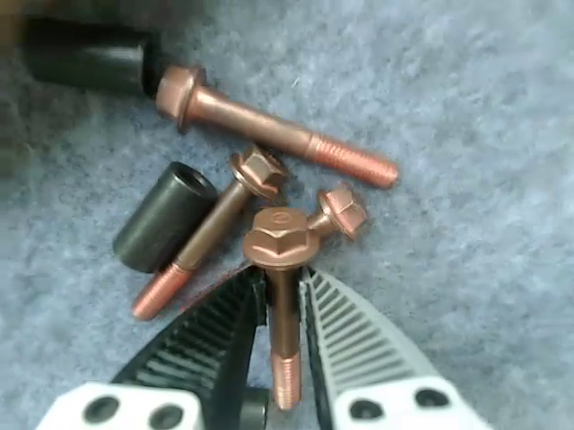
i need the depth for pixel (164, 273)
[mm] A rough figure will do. 143 millimeters
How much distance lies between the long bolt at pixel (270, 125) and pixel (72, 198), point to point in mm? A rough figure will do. 77 millimeters
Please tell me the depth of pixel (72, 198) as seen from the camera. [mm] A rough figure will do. 146 millimeters
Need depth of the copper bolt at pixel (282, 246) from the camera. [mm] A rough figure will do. 110 millimeters
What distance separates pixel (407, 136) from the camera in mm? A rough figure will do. 137 millimeters
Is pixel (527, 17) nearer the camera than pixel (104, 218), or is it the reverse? pixel (527, 17)
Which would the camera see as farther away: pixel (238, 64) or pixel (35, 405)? pixel (35, 405)
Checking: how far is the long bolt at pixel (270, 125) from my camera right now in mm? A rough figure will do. 129 millimeters
